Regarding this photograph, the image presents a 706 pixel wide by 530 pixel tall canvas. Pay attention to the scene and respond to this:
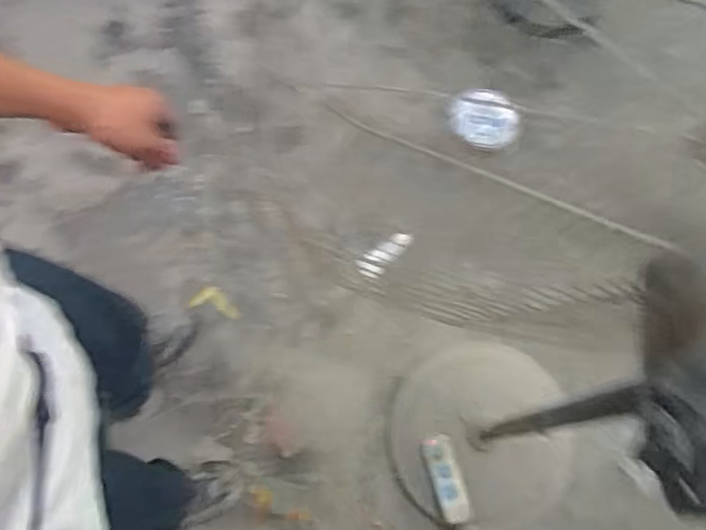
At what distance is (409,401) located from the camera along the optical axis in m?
1.445

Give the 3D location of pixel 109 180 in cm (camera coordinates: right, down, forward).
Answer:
(-59.5, -20.8, 158.9)

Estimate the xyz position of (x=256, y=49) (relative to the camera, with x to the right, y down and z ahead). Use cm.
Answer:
(-25.6, -57.3, 170.5)

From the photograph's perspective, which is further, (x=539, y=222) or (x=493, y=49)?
(x=493, y=49)

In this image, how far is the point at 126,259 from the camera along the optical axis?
155.1 cm

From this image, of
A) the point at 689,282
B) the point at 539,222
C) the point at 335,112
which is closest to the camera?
the point at 689,282

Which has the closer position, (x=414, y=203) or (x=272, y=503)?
(x=272, y=503)

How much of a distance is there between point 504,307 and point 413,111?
581 millimetres

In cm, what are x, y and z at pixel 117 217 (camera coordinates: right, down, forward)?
(-56.3, -11.4, 156.2)

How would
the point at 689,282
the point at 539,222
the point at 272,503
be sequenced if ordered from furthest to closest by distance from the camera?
the point at 539,222
the point at 272,503
the point at 689,282

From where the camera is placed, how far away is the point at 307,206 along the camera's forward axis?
1.602m

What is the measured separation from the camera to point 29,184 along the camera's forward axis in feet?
5.049

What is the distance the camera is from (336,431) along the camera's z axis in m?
1.443

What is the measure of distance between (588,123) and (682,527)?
1020 mm

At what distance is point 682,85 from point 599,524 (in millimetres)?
1110

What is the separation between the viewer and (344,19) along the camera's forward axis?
177.1 cm

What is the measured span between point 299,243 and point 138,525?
86.0 cm

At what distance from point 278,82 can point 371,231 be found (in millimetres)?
480

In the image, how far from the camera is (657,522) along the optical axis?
138.2cm

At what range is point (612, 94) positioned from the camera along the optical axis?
5.539 feet

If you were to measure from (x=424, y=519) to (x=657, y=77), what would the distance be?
126.6 cm

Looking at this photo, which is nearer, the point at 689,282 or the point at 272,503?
the point at 689,282

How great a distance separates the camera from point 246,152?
161.1 cm
